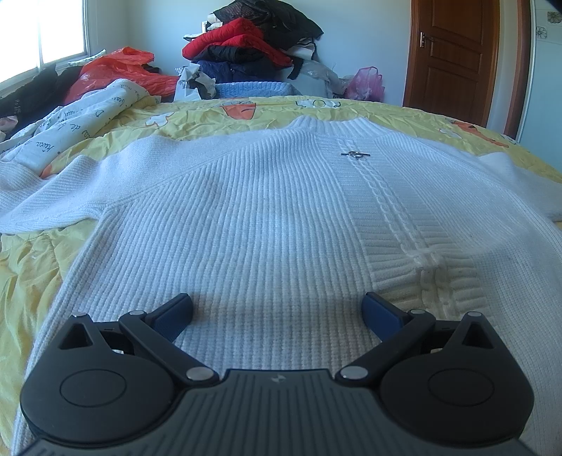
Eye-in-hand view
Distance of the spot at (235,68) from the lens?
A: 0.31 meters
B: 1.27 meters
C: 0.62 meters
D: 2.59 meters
B

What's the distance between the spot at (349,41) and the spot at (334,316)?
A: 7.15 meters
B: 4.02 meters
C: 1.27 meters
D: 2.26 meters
D

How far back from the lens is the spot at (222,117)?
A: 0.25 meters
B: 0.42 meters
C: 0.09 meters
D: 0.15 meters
B

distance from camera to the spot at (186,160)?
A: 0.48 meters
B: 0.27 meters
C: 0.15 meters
B

